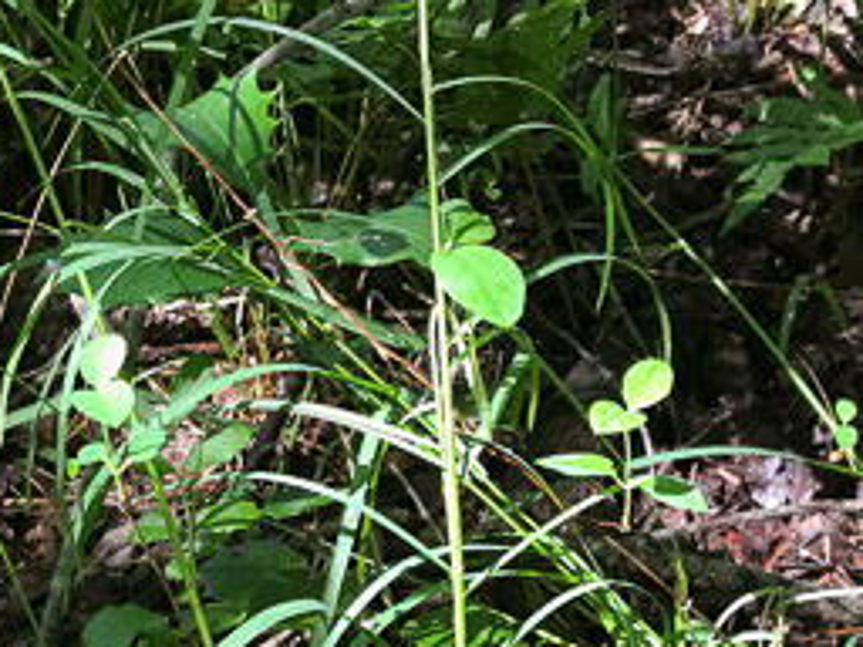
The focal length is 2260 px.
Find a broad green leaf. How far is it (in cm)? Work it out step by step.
Pixel: (392, 234)
Edges: (311, 240), (493, 227)
Size in the image = √((493 − 311)² + (240 − 227)²) = 182 px
Physical size ≈ 9.5 cm
Depth = focal length × physical size / size in the image = 2260 × 9.5 / 182 = 118.0 cm
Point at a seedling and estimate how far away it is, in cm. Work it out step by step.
Pixel: (625, 426)
Edges: (628, 368), (628, 524)
Size in the image = 524 − 368 = 156 px
Physical size ≈ 7.7 cm
Depth = focal length × physical size / size in the image = 2260 × 7.7 / 156 = 111.6 cm
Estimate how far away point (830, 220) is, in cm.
157.2
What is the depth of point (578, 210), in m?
1.569
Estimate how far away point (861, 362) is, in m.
1.512
